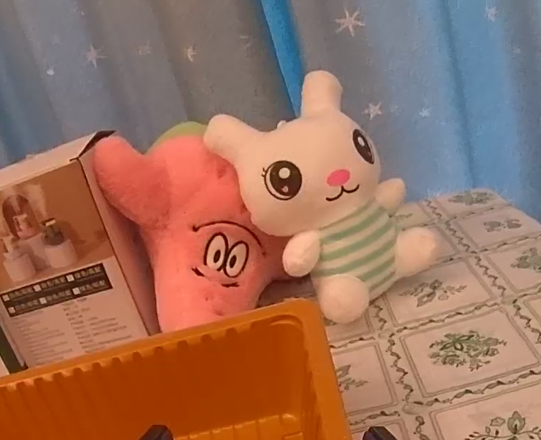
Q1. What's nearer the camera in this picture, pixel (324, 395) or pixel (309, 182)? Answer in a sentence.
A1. Pixel (324, 395) is closer.

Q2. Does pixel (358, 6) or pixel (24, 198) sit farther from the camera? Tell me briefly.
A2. pixel (358, 6)

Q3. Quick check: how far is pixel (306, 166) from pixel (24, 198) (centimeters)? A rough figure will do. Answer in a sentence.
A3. It comes to 23 cm.

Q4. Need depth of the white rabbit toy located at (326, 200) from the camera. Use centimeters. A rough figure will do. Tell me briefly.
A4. Somewhere near 40 cm.

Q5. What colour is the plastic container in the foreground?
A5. The plastic container in the foreground is orange.

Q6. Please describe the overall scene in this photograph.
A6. Two plush toys, one resembling a rabbit and the other a pink character with a cartoon face, rest beside a printed cardboard box on a table. A plastic container occupies the foreground, and the table is covered with a cloth bearing a leafy pattern. Curtains decorated with stars hang in the background.

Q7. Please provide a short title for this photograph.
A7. Plush Toys on a Table

